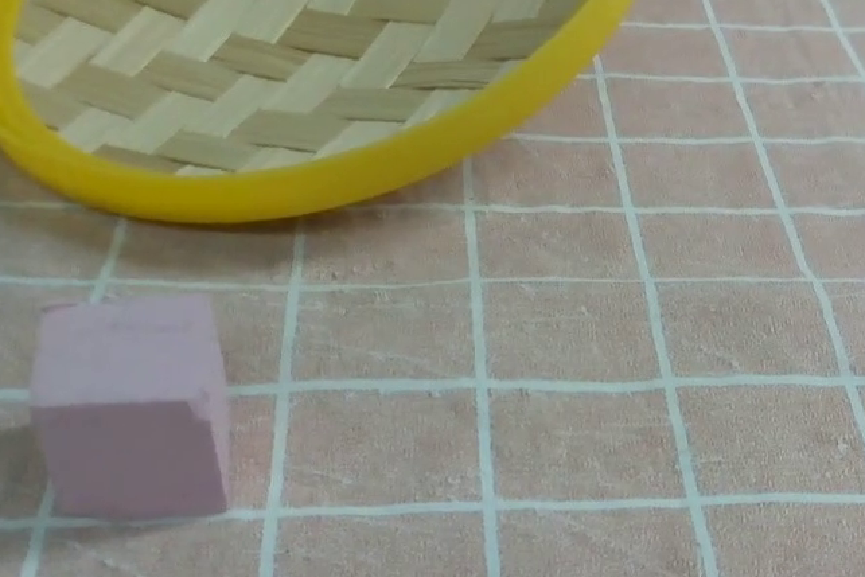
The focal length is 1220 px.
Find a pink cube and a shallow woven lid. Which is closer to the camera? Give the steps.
Pink cube: at (131, 394), depth ≈ 24.6 cm
Shallow woven lid: at (233, 51), depth ≈ 38.8 cm
Comparison: 24.6 < 38.8
Closer to the camera: pink cube
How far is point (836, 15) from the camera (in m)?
0.468
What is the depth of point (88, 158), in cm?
34.6
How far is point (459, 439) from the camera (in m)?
0.293
